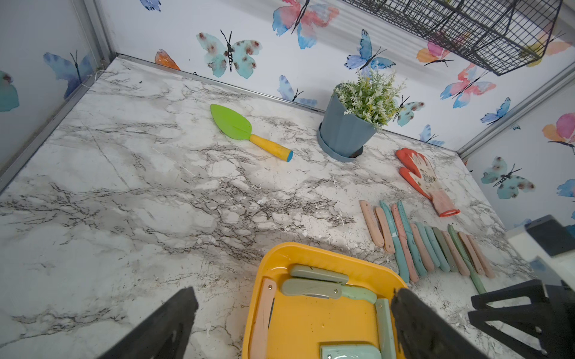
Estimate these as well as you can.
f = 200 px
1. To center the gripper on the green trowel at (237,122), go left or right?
left
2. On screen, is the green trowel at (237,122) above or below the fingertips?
above
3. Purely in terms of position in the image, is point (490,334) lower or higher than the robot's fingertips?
lower
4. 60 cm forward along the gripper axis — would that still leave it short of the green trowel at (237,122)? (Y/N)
N
